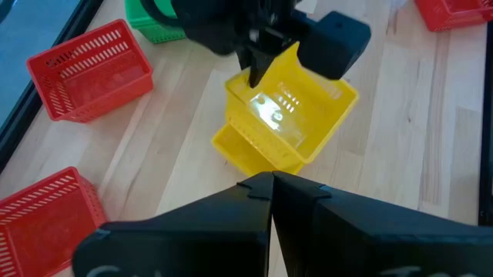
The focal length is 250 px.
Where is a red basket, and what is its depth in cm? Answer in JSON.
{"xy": [91, 73], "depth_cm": 41.8}
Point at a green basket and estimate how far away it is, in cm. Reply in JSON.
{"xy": [159, 34], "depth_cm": 41.8}
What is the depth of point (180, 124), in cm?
40.4
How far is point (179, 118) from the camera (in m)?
0.406
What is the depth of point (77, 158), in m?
0.380
